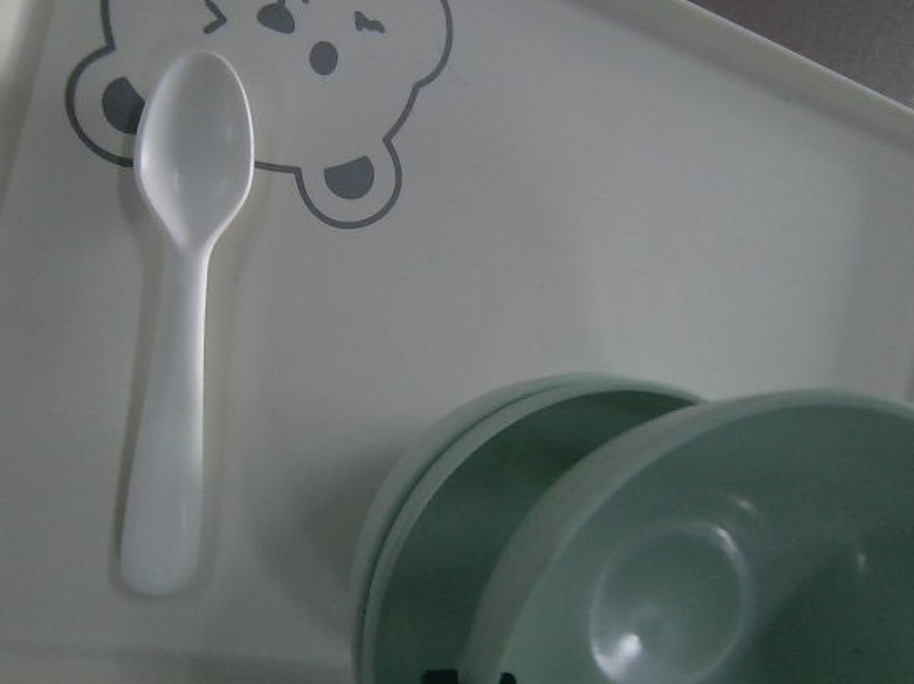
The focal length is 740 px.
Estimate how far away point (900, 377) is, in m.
0.326
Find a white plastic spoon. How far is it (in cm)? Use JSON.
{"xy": [187, 333], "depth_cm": 21.9}
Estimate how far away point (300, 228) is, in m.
0.236
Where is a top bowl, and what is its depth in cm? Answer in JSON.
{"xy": [736, 571], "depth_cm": 19.8}
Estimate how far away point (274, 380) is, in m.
0.235
